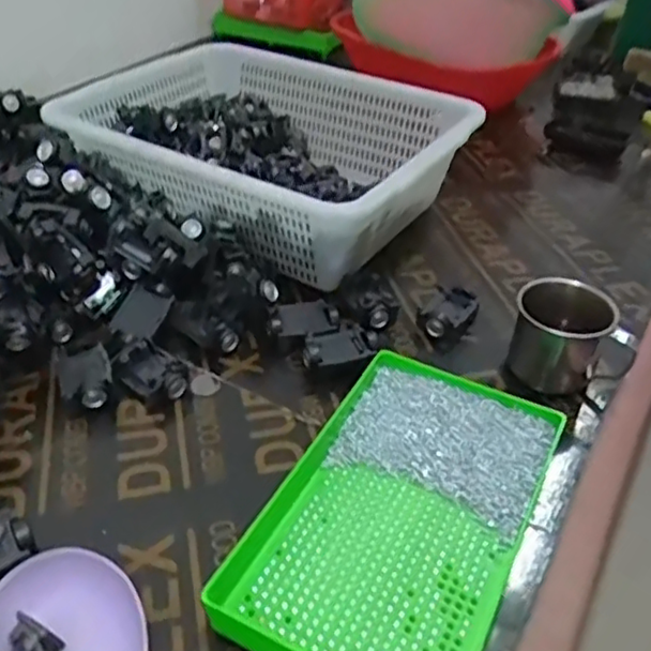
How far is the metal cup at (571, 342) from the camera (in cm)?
58.0
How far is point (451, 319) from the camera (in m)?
0.608
